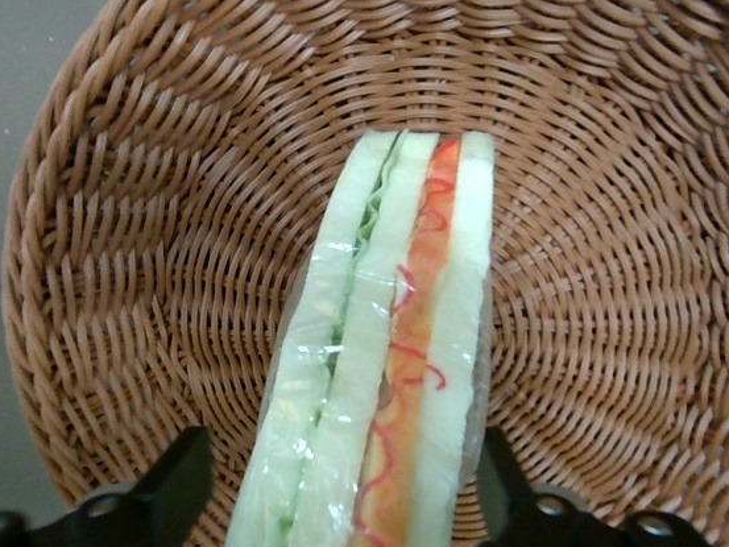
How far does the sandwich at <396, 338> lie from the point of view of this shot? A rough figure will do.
129 mm
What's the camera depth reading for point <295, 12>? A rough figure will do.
172 mm
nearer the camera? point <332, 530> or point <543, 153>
Point <332, 530>
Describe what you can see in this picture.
A wrapped sandwich with green and orange fillings sits between two black gripper fingers over a brown woven basket.
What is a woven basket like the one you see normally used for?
Holding or carrying things
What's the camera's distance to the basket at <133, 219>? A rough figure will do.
197 mm
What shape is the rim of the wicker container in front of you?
Its rim is curved and looks round.
